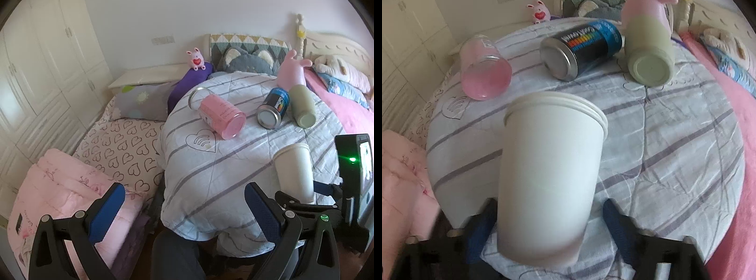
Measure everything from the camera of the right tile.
How far should the jaws open to grab the white paper cup at (550, 178), in centimeters? Roughly is fine. Tell me briefly.
About 6 centimetres across.
Depth to the white paper cup at (550, 178), please. [centimeters] Roughly is fine. Tell me briefly.
That's 8 centimetres.
Looking at this photo, what's the depth of the striped cloth at (670, 149), in centimeters? Roughly is fine. Tell me briefly.
About 12 centimetres.
